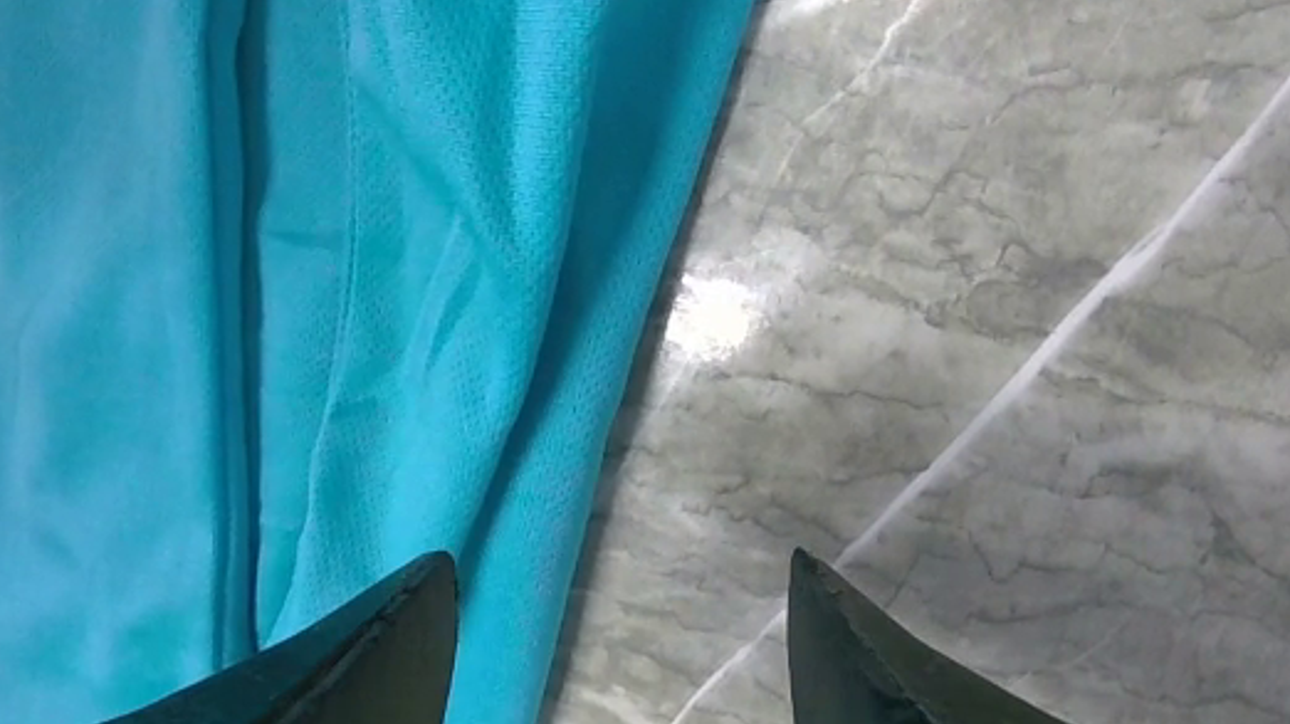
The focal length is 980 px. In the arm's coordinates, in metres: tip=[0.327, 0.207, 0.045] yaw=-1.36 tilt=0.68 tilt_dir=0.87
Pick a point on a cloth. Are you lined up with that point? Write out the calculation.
Cloth: at (278, 179)
Where the gripper would land if lowered vertically: (701, 506)
Gap right in the image ≈ -0.088 m
Gap up in the image ≈ 0.055 m
Image right, in the arm's axes = (cos(yaw), sin(yaw)) = (cos(-1.36), sin(-1.36)) = (0.209, -0.978)
Image up, in the arm's axes = (-sin(yaw), cos(yaw)) = (0.978, 0.209)
Move = gap right * image right + gap up * image up = -0.088 * (0.209, -0.978) + 0.055 * (0.978, 0.209) = (0.035, 0.098) m
Target = tip + move = (0.327, 0.207) + (0.035, 0.098) = (0.362, 0.305) m
Distance to move = sqrt(0.035^2 + 0.098^2) = 0.104 m
Lined up (within 0.02 m)? 0.104 >= 0.02, so no
